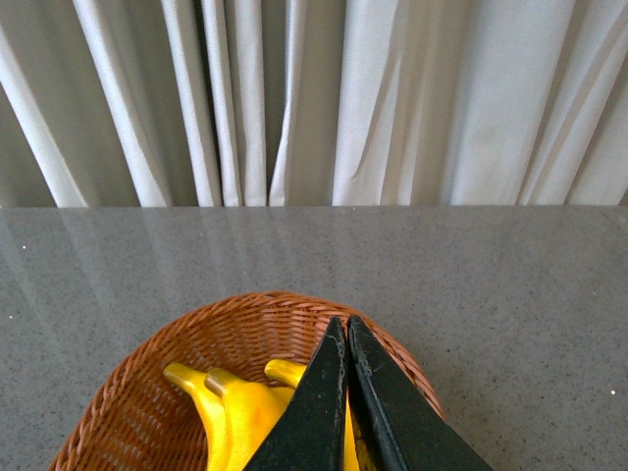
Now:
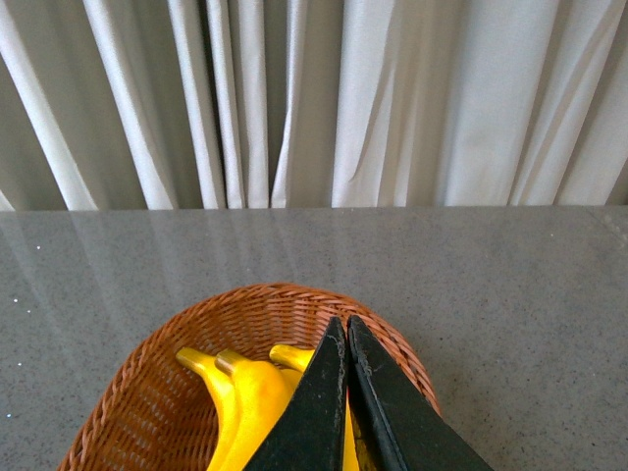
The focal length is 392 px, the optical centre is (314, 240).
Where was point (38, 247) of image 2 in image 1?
[24, 247]
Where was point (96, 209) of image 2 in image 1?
[86, 206]
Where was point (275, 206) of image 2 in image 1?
[273, 204]
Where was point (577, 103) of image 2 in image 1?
[594, 98]
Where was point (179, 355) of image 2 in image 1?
[166, 372]
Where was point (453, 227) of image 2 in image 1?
[460, 227]
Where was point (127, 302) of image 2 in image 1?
[115, 308]
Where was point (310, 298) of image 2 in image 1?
[309, 309]
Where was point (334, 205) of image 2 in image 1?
[334, 203]
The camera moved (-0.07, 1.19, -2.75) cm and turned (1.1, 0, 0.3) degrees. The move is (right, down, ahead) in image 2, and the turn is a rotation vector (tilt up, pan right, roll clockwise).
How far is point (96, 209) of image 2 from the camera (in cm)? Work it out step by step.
Same point in image 1: (86, 206)
Lens distortion: small
Without the rotation = (86, 206) rotated by (-1.1, 0, -0.3) degrees = (86, 215)
Shift in x = 86 − 96 = -10 px
Pixels from centre = 86 − 314 = -228 px
Depth = (focal length × move right − pixels from centre × move ahead) ÷ shift = (392 × (-0.07) − (-228) × (-2.75)) ÷ (-10) = (-27.44 − 627) ÷ (-10) = -654.44 ÷ (-10) = 65.4 cm
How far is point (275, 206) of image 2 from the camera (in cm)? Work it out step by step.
Same point in image 1: (273, 204)
Lens distortion: small
Without the rotation = (273, 204) rotated by (-1.1, 0, -0.3) degrees = (273, 212)
Shift in y = 212 − 206 = 6 px, too small to triangulate
Depth ≈ 64.8 cm
